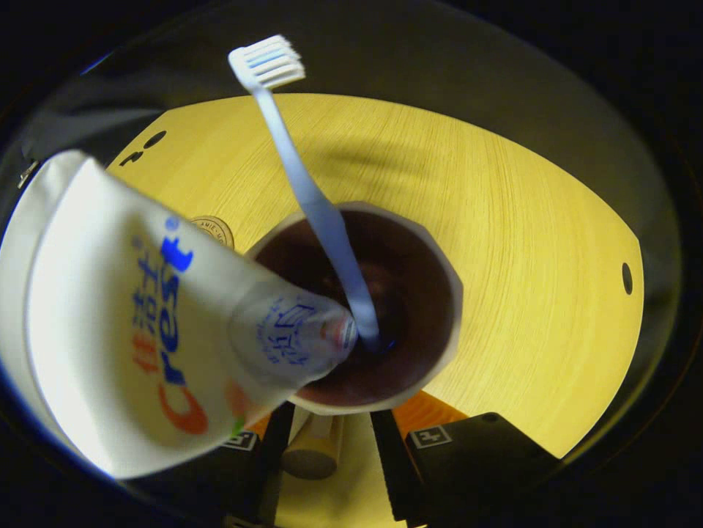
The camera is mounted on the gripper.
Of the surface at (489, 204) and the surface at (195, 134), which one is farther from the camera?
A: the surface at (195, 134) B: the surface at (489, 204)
A: the surface at (195, 134)
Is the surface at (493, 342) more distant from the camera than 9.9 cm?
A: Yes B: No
A: Yes
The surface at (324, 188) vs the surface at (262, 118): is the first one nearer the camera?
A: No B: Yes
B: Yes
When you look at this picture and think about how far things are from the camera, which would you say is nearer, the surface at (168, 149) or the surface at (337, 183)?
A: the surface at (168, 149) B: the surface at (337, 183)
B: the surface at (337, 183)
